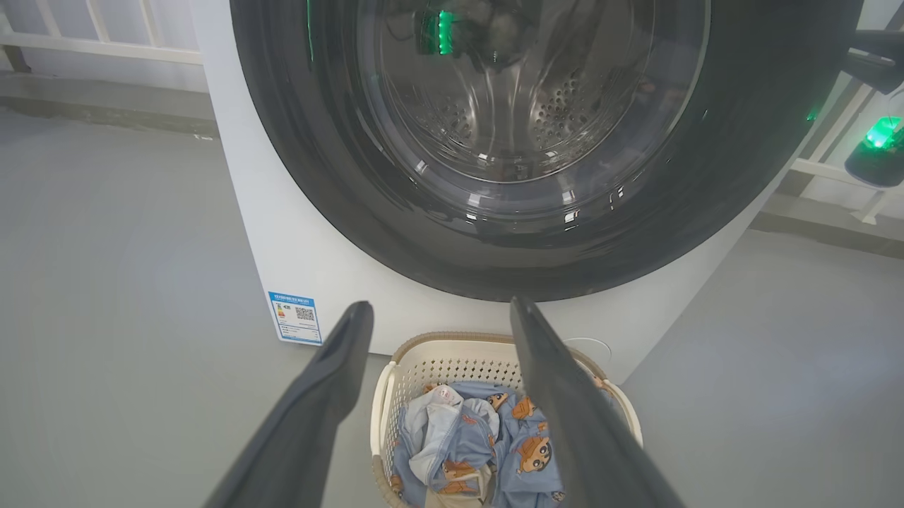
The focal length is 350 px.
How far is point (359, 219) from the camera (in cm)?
37.0
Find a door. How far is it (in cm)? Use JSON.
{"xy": [317, 176], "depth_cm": 34.0}
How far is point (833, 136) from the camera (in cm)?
100.1
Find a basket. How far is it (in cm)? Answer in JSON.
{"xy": [453, 338], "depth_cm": 47.5}
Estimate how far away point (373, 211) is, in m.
0.37
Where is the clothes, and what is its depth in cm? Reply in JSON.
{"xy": [488, 452], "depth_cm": 42.8}
